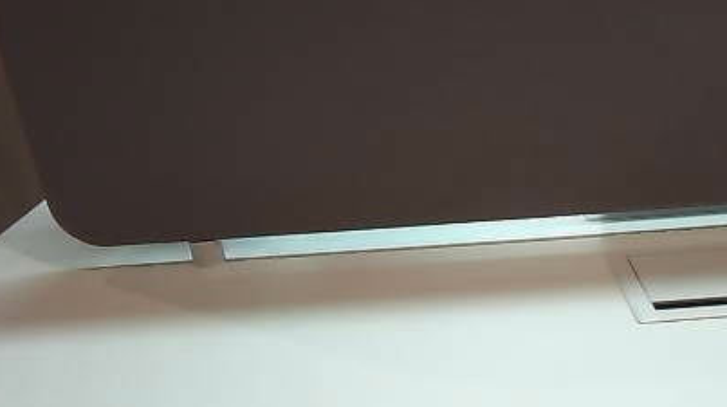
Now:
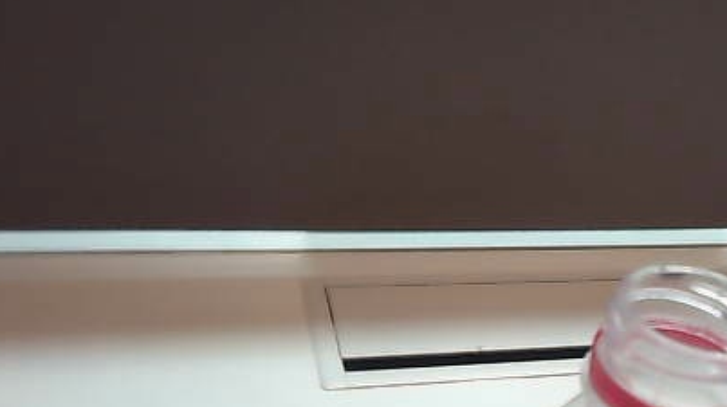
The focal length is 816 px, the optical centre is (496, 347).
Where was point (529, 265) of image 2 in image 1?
out of view
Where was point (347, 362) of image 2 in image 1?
[656, 304]
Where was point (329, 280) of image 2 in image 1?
[629, 252]
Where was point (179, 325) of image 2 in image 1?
[510, 287]
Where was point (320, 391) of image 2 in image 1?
[636, 324]
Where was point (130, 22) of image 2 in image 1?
[470, 42]
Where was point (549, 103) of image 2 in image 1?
out of view
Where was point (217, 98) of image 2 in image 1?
[534, 98]
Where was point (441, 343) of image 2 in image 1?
out of view
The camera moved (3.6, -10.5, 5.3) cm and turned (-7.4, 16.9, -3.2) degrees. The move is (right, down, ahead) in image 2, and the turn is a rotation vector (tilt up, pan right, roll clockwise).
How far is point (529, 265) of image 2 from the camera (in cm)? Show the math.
Match in image 1: out of view, so can't triangulate
Estimated depth: about 60.6 cm
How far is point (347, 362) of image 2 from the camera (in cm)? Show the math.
Match in image 1: (656, 304)
Lens distortion: small
Corrected for the turn = (656, 304) rotated by (7.4, -16.9, 3.2) degrees = (419, 200)
Shift in y = 200 - 362 = -162 px
Pixels from centre = 200 - 347 = -147 px
Depth = (focal length * move down - pixels from centre * move ahead) / shift = (816 * (-10.5) - (-147) * 5.3) / (-162) = (-8568 - (-779.1)) / (-162) = -7788.9 / (-162) = 48.1 cm
